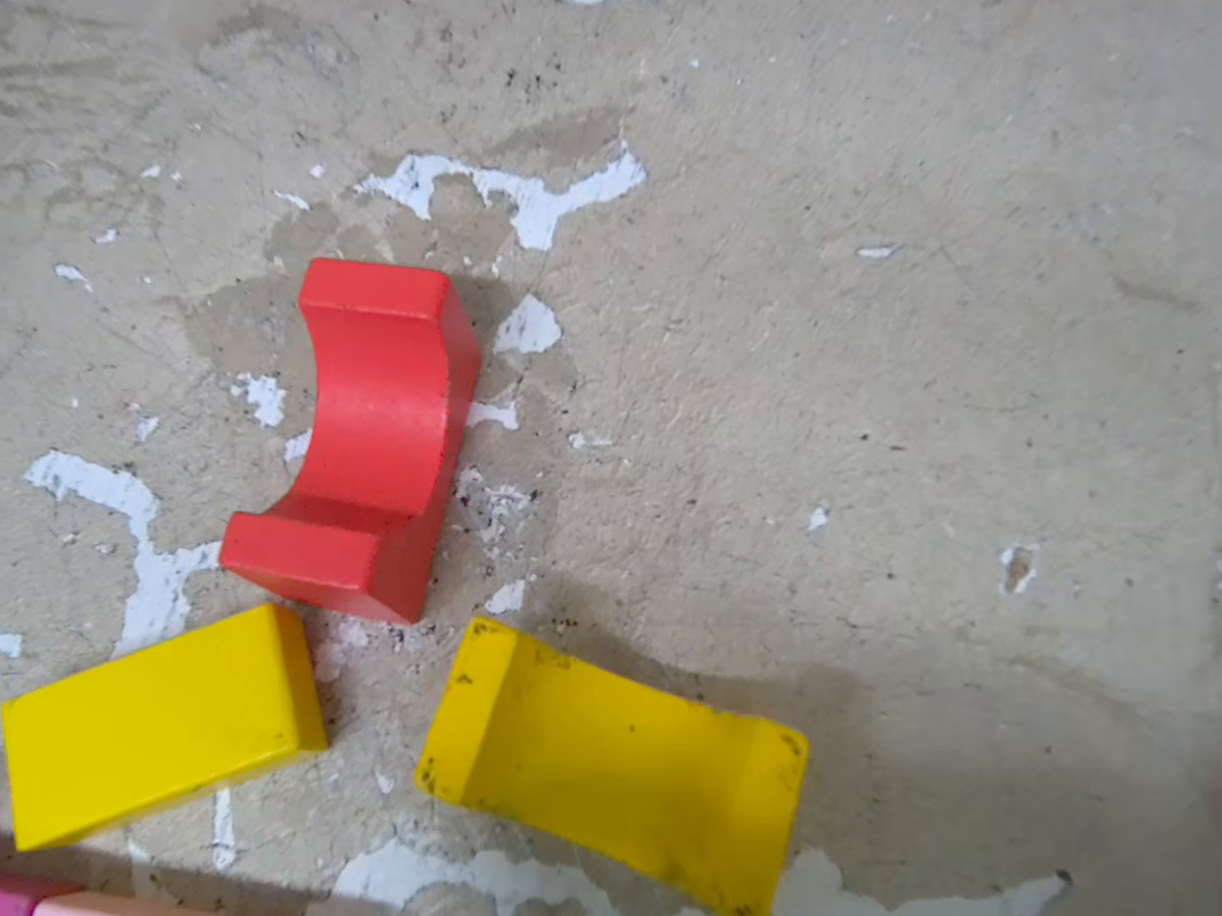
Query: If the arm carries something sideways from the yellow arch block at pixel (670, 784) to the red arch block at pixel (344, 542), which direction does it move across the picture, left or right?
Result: left
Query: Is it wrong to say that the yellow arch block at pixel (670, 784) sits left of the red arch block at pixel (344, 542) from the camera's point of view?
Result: yes
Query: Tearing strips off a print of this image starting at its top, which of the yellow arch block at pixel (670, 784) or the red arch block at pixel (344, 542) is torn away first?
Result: the red arch block
